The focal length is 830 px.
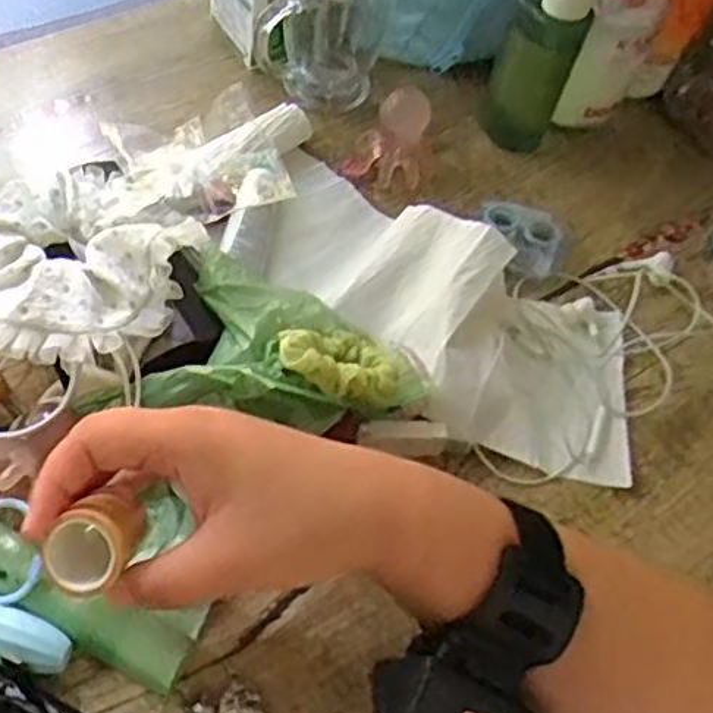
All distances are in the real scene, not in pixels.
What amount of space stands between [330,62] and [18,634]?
1.434 ft

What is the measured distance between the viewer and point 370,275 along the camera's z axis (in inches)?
20.40

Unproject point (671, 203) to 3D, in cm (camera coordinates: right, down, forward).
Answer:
(21.0, -10.7, 60.8)

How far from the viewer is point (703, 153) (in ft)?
2.118

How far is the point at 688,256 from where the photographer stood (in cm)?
59.1

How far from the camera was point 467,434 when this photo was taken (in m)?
0.470

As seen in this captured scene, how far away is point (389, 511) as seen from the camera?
337 millimetres

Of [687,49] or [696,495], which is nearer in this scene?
[696,495]

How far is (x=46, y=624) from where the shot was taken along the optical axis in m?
0.371

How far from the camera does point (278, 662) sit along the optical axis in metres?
0.402

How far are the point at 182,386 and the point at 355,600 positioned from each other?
5.31 inches

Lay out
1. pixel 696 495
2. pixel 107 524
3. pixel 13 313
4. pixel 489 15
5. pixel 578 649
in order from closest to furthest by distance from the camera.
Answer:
pixel 107 524 → pixel 578 649 → pixel 13 313 → pixel 696 495 → pixel 489 15

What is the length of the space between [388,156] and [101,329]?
0.246 m

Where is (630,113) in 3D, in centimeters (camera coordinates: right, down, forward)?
(19.5, -17.9, 63.8)

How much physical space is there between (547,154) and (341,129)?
5.83 inches

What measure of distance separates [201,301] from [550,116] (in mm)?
298

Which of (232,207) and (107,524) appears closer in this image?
(107,524)

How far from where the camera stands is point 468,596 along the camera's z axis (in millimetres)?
341

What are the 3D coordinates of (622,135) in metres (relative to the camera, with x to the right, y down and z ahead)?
(0.187, -0.160, 0.630)

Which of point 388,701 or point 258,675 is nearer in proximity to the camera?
point 388,701

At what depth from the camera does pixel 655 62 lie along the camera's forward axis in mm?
633

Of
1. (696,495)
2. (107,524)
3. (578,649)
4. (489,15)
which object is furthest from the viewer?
(489,15)

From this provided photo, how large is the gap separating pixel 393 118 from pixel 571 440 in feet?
0.760
